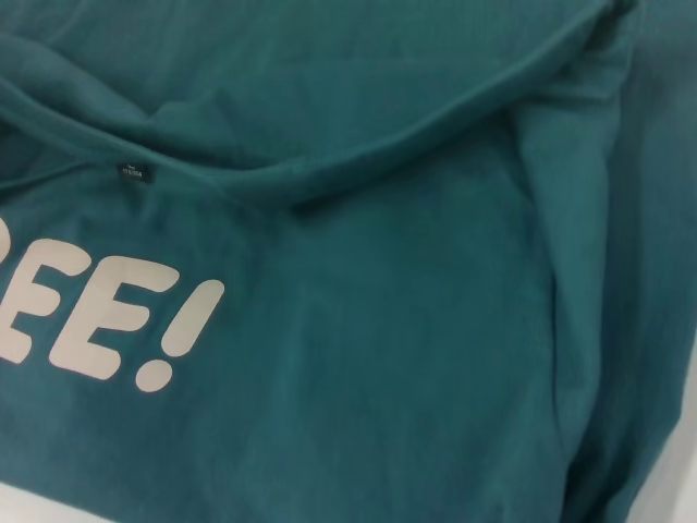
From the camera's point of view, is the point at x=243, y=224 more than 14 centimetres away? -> Yep.
